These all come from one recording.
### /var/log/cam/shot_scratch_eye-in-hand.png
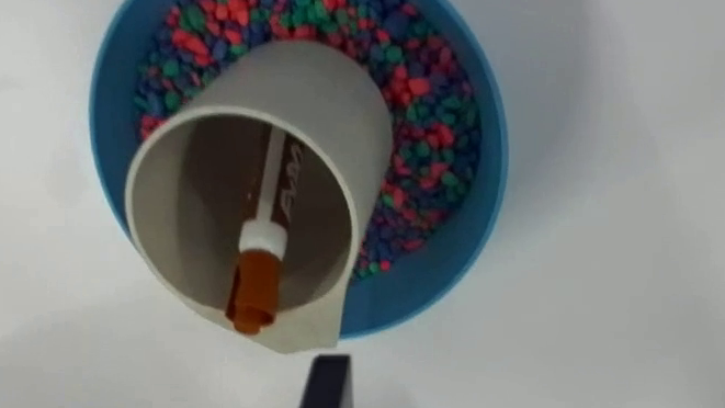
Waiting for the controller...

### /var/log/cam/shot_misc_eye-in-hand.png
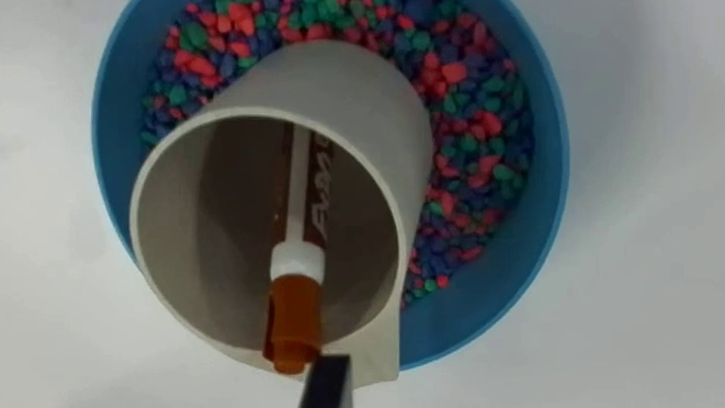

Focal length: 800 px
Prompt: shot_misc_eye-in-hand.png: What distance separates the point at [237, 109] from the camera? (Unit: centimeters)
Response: The depth is 21 cm.

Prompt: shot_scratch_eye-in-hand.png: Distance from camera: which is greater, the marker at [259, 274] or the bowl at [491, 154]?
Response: The more distant is the bowl.

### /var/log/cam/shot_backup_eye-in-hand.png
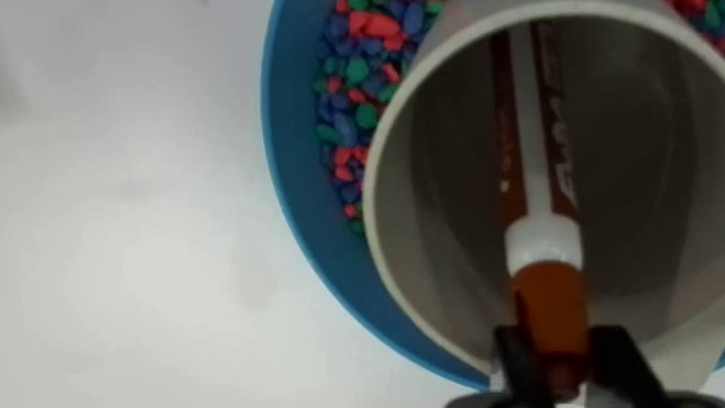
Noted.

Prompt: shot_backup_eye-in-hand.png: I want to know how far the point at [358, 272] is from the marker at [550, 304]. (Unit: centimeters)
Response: Roughly 11 cm in a straight line.

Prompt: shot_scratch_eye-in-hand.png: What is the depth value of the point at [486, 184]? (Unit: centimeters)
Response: 34 cm.

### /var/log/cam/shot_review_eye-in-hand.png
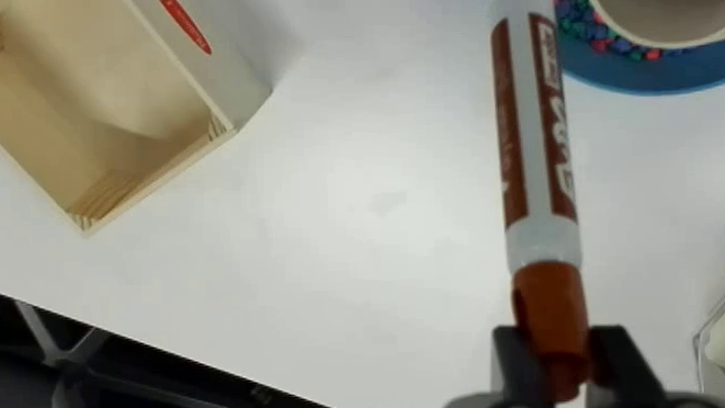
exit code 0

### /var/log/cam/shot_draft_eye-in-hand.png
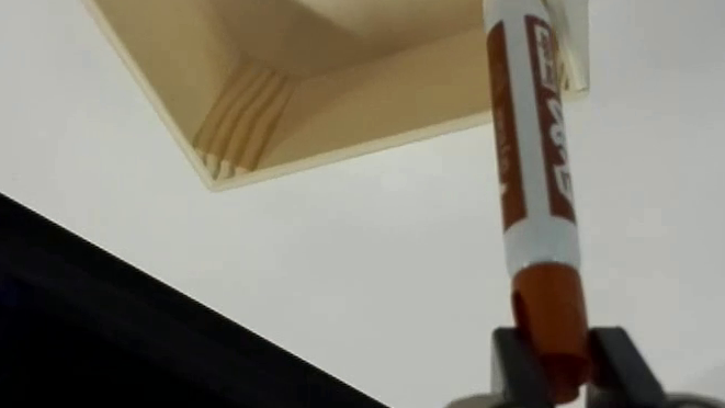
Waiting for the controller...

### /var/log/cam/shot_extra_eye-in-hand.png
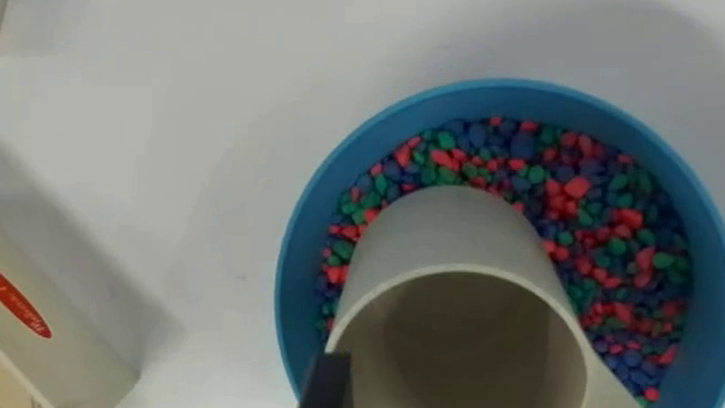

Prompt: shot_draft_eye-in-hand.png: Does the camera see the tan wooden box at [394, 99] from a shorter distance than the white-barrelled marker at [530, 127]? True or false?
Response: false

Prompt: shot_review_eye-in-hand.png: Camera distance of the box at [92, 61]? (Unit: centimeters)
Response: The box at [92, 61] sits about 51 cm away.

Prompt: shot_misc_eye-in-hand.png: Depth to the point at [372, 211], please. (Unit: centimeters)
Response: I'd say 29 cm.

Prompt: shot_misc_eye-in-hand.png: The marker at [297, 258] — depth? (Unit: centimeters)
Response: 24 cm from the camera.

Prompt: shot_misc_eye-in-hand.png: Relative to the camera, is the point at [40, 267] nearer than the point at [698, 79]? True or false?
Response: false

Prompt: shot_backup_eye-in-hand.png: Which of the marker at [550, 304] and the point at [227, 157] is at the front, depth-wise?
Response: The nearer one is the marker at [550, 304].

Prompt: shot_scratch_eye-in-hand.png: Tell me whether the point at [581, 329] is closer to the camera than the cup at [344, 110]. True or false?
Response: false

